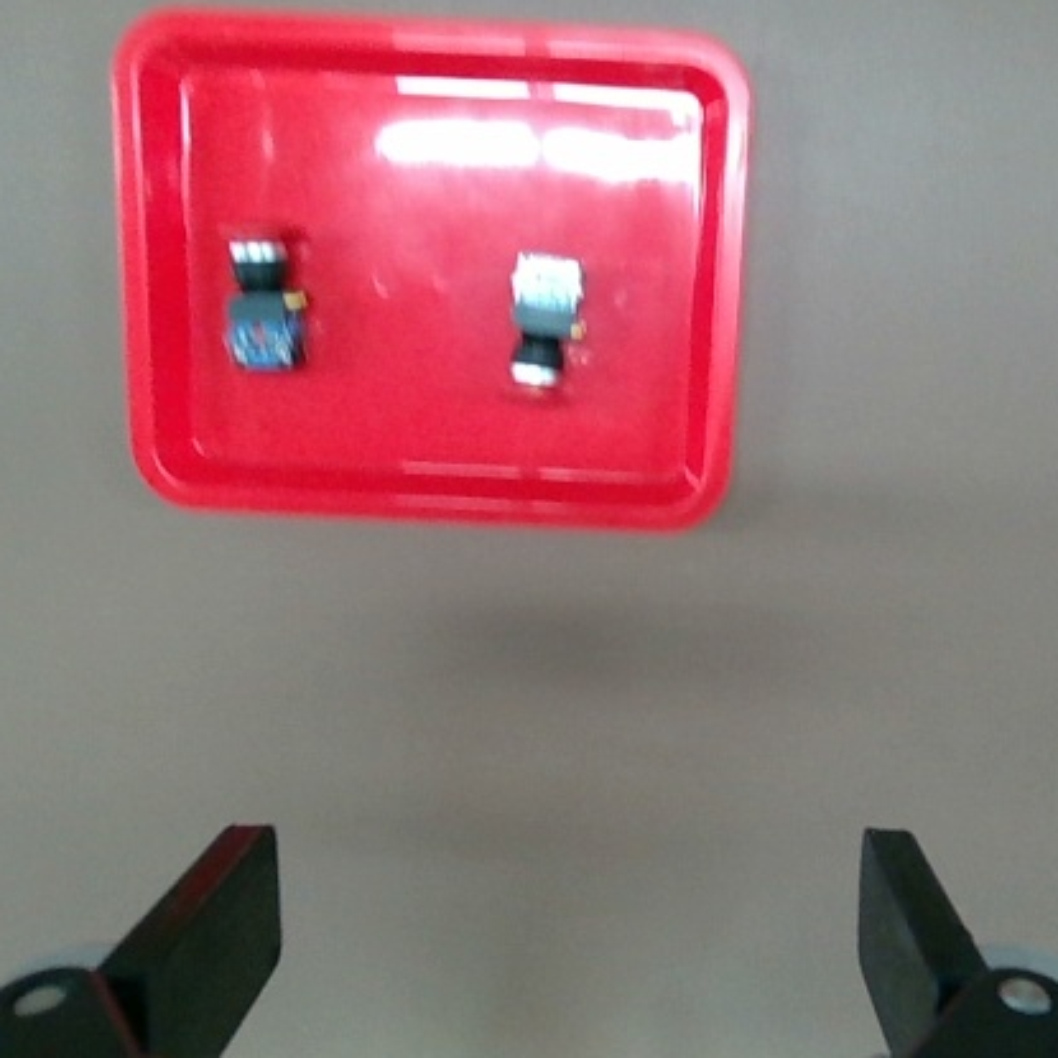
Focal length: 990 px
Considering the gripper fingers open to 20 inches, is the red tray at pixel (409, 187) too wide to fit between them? No
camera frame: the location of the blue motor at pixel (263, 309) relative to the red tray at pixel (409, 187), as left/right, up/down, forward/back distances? Left 2.9 inches / down 2.8 inches / back 0.7 inches
